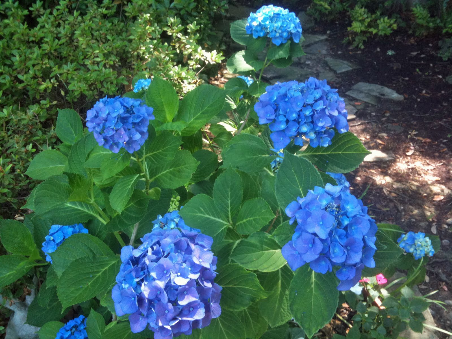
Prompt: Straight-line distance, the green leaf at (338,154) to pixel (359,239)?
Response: 26.1 cm.

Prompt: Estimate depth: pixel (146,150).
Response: 103.3 cm.

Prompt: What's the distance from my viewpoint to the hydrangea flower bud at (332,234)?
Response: 84.8 cm.

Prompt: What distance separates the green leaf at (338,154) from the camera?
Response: 104.9 cm.

